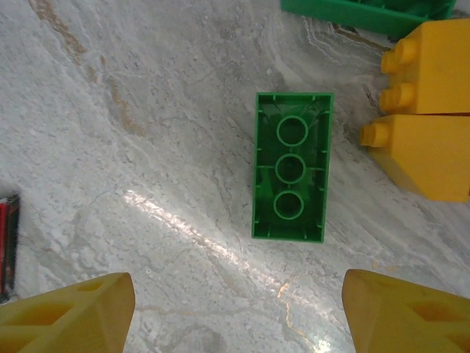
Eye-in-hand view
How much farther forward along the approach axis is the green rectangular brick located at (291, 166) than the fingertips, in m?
Approximately 0.048 m.

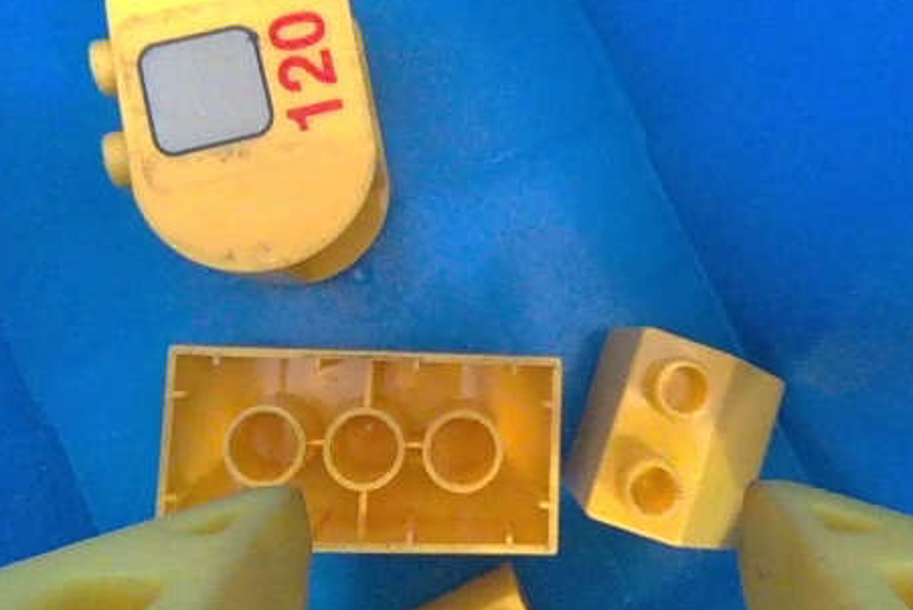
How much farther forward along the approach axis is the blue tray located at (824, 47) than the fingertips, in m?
Approximately 0.029 m.

